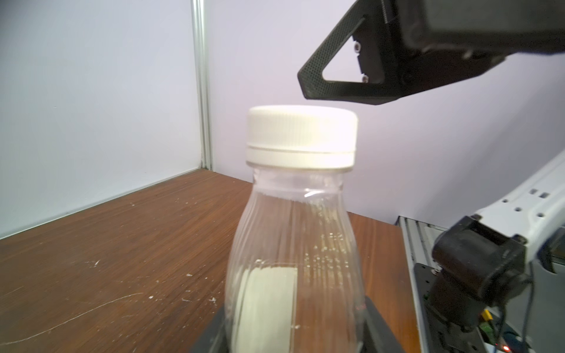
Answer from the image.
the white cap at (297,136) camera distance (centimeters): 5.8
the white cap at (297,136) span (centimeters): 3.6
